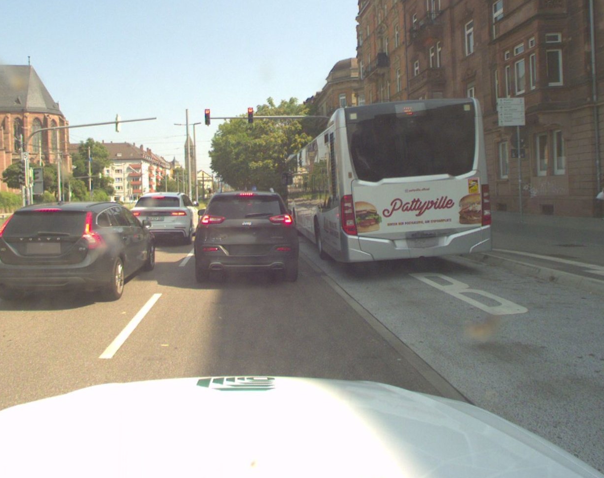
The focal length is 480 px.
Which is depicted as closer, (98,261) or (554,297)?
(98,261)

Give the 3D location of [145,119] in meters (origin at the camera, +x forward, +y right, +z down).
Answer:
(23.60, -8.22, -6.13)

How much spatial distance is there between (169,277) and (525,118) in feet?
58.9

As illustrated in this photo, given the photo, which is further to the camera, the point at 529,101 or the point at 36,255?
the point at 529,101

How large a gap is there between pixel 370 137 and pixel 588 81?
1481 cm

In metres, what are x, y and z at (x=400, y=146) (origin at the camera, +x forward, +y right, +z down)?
(8.34, 1.59, -1.56)

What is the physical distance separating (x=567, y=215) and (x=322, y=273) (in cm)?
1493

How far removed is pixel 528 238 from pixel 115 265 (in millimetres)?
11406

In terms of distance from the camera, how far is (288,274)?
28.4 feet

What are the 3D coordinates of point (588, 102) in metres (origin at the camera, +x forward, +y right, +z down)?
(18.91, 10.25, -4.97)

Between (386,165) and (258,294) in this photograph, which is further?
(386,165)

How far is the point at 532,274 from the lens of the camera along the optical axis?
845cm

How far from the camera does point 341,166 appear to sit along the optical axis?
8229mm

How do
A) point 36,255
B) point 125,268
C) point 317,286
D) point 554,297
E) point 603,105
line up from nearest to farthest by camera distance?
point 36,255, point 554,297, point 125,268, point 317,286, point 603,105

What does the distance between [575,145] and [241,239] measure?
670 inches

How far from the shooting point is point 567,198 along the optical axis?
2071 centimetres

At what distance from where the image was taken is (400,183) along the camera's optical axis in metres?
8.40

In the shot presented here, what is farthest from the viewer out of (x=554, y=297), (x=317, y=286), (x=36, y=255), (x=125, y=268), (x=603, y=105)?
(x=603, y=105)

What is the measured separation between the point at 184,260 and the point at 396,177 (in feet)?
18.1

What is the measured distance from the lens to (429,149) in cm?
833

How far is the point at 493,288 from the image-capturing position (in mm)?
7500

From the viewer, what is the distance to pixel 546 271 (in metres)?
8.19

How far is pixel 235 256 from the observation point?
25.9ft
